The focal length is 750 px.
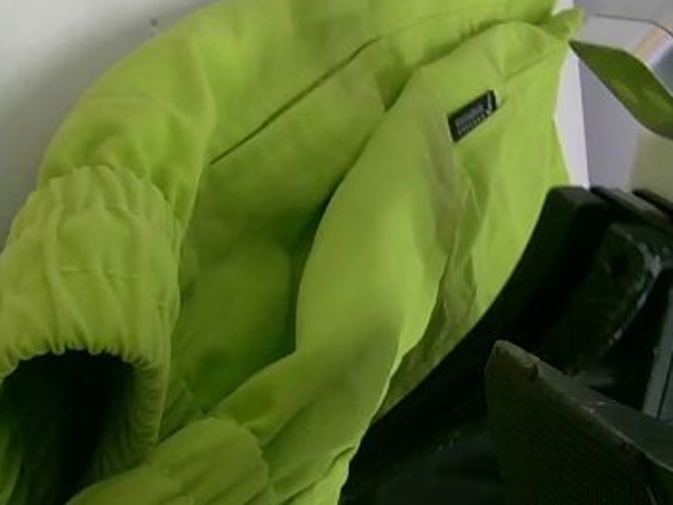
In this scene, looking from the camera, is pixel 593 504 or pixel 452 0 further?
pixel 452 0

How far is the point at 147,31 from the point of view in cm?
19.0

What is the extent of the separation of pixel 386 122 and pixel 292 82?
4.0 centimetres

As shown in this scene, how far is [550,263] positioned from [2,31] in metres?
0.161

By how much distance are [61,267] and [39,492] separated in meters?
0.038

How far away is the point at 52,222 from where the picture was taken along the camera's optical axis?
0.113 m

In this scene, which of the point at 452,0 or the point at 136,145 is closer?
the point at 136,145

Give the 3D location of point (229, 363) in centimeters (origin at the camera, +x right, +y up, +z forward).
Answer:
(-2.5, -2.6, 17.6)

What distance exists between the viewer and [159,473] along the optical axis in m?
0.109

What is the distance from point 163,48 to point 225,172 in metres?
0.036

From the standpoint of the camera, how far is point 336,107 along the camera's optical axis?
235 mm

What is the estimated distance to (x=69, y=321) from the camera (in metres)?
0.100

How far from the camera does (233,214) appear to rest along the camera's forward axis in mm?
194

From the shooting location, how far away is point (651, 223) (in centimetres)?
20.7

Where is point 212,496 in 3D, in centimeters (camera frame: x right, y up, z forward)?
(-1.9, -3.7, 11.1)

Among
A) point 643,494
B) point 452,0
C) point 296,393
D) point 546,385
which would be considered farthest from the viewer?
point 452,0

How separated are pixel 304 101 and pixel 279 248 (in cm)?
4.8

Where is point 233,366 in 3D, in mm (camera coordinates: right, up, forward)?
(-24, -27, 176)

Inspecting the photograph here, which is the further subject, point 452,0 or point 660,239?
point 452,0

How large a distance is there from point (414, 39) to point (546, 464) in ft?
0.690

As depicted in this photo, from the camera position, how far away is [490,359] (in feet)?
0.509

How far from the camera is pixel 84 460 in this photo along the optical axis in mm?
125

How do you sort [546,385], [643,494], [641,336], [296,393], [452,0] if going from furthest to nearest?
[452,0]
[641,336]
[296,393]
[546,385]
[643,494]
